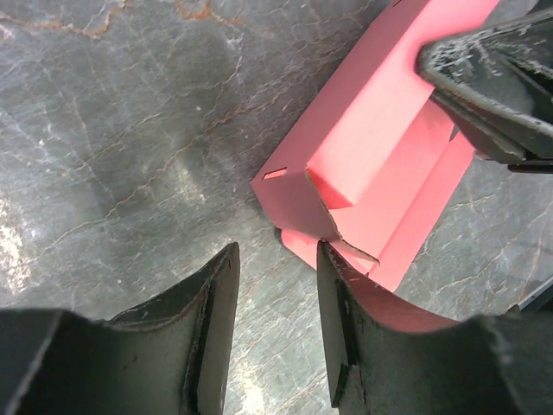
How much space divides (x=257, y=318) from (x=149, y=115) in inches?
5.01

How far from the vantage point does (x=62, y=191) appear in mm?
144

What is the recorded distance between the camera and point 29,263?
0.464 ft

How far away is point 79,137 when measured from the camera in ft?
0.474

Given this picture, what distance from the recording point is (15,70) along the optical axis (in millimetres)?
131

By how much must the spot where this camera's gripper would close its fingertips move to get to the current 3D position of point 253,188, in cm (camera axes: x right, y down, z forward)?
(-1.3, -3.0, 3.6)

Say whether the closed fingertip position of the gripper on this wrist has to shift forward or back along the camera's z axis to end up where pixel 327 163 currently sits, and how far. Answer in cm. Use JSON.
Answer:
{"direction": "back", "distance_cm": 3.4}

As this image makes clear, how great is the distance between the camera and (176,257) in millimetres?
173

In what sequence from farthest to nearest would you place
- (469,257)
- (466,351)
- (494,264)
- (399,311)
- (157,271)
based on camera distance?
(494,264), (469,257), (157,271), (399,311), (466,351)

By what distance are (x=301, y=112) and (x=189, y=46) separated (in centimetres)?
7.1

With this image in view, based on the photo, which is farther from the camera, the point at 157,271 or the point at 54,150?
the point at 157,271

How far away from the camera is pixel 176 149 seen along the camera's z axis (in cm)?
16.6

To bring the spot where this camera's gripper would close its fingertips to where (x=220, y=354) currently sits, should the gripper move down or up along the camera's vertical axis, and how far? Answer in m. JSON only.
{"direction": "down", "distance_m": 0.027}

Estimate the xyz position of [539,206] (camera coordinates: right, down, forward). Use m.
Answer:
(0.283, -0.002, 0.368)

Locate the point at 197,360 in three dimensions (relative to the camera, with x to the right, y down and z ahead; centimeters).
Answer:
(-1.9, 3.5, 7.8)

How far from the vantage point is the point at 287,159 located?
145 millimetres

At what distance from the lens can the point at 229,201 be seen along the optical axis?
183 millimetres

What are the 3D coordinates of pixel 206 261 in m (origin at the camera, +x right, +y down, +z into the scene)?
(-0.041, 0.028, 0.181)

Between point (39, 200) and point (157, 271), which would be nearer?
point (39, 200)

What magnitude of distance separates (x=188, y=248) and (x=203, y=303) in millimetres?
94

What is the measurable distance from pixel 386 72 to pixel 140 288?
146 mm

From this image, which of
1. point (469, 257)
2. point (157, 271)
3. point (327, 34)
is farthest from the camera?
point (469, 257)

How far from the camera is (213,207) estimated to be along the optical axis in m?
0.179

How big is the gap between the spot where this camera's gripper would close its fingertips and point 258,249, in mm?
49

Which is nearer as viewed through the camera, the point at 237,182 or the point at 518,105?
the point at 518,105

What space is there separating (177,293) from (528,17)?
16.5 cm

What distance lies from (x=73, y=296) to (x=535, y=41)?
0.222m
